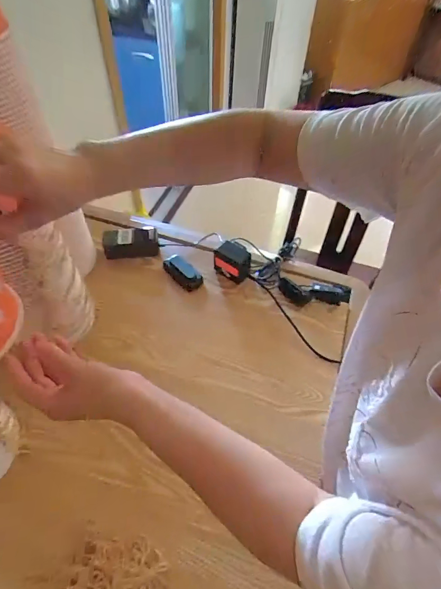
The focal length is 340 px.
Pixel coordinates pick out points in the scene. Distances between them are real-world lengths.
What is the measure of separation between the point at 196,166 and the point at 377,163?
0.619 ft

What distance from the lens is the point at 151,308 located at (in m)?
0.76

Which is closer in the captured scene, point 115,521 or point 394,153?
point 394,153

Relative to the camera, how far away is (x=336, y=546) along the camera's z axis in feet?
0.90

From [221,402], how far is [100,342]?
10.50 inches

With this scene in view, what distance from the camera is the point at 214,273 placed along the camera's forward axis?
2.632 feet

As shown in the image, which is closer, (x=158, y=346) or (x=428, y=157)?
(x=428, y=157)

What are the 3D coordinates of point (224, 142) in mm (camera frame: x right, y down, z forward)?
(4, -169, 383)

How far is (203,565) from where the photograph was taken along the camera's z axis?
0.48 m

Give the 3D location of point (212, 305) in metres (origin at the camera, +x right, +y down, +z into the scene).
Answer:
(-0.017, 0.024, 0.766)

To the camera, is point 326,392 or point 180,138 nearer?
point 180,138

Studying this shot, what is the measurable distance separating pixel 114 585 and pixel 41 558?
134 millimetres

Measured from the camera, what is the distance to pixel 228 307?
29.99 inches

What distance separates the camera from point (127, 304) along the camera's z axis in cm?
75.5

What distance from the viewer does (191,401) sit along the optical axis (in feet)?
2.07

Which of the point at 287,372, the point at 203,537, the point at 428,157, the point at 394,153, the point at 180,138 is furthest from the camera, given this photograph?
the point at 287,372

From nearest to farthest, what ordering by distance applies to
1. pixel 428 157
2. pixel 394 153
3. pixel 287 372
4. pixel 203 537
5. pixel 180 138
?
pixel 428 157 → pixel 394 153 → pixel 180 138 → pixel 203 537 → pixel 287 372

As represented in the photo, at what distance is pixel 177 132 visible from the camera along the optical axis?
36.4 centimetres

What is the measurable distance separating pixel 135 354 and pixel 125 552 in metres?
0.32

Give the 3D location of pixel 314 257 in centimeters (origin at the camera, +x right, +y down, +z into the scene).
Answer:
(39.0, -15.4, 143.4)

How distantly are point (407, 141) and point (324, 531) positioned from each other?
32.9cm

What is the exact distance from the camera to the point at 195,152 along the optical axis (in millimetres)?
381

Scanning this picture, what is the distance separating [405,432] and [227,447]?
0.16 m
